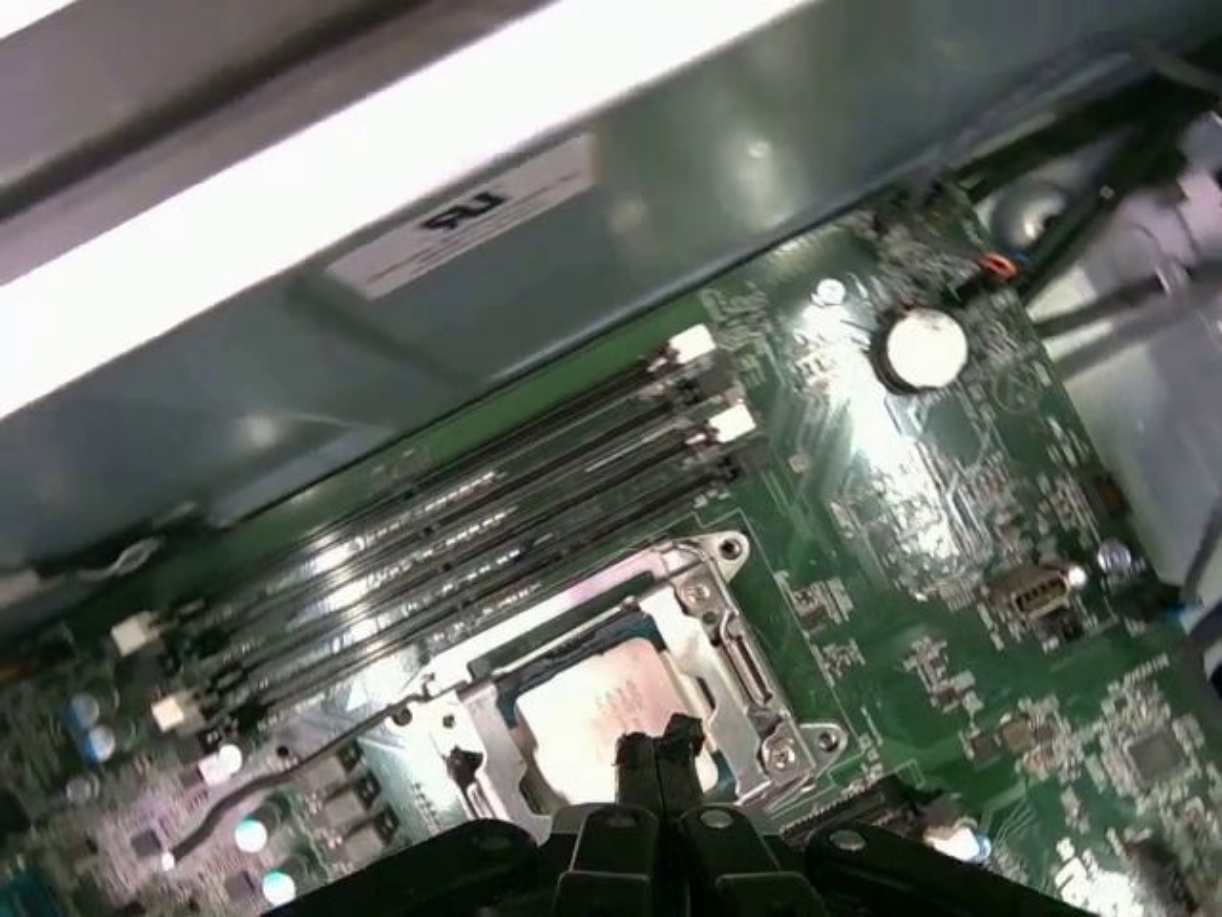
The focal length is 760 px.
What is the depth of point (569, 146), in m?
0.077
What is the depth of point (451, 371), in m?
0.159
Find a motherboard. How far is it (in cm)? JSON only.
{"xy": [808, 514], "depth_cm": 19.5}
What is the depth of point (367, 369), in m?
0.126
